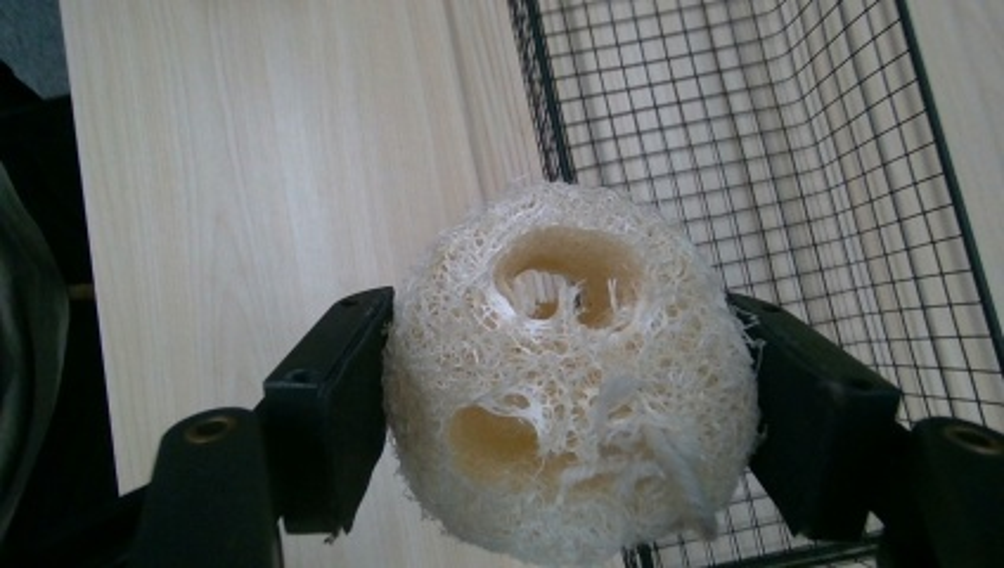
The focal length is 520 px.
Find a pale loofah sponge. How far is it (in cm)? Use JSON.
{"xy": [569, 384], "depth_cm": 7.4}
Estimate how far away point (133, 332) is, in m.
0.266
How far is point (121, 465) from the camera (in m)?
0.259
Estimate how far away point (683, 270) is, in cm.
7.9
